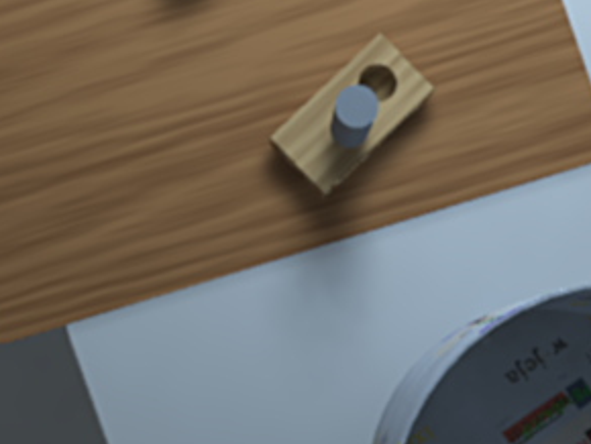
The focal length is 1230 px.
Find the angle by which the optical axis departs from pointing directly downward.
6 deg

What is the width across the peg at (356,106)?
0.02 m

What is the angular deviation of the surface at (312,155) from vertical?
90 deg

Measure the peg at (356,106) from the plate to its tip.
0.06 m

